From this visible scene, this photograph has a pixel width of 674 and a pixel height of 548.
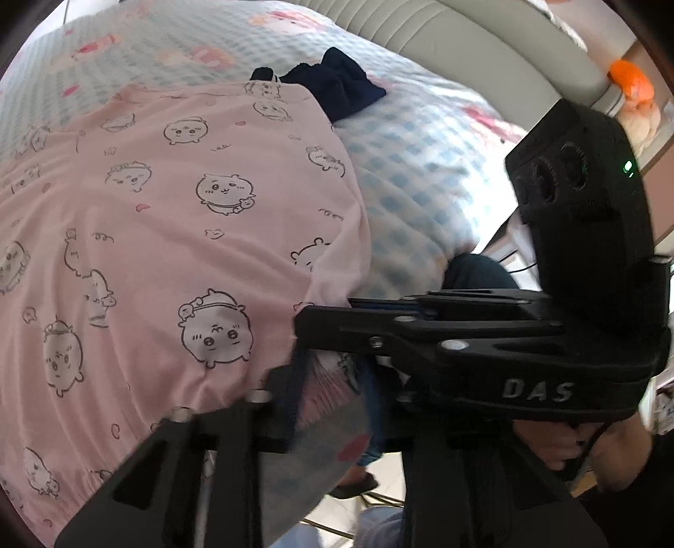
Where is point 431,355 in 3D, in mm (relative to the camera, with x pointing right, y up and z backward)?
(28, -22, -68)

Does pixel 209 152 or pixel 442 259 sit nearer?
pixel 209 152

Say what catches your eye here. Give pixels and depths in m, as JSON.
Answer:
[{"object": "blue-checked bedspread", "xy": [421, 177], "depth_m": 0.256}, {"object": "navy garment", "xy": [337, 88], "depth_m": 0.283}, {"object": "pink cartoon-printed cotton garment", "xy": [168, 235], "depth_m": 0.136}]

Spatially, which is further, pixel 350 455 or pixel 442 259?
pixel 442 259

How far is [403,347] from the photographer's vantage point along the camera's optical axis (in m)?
0.078

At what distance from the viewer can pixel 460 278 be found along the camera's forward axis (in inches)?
9.70

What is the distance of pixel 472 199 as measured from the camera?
27.2 cm

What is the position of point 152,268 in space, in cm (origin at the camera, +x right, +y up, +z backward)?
(-10.2, 0.6, -12.3)

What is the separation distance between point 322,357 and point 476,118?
466 millimetres

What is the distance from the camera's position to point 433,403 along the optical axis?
6.8 centimetres

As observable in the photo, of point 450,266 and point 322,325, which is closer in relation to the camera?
point 322,325

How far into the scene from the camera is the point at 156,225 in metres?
0.136

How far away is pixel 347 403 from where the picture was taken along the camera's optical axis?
146mm

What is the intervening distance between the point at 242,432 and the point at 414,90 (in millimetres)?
459

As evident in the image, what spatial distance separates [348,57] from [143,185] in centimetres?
35.8

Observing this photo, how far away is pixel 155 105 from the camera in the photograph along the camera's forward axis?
0.633 feet

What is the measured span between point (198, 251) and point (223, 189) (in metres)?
0.056

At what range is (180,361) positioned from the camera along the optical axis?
4.42 inches
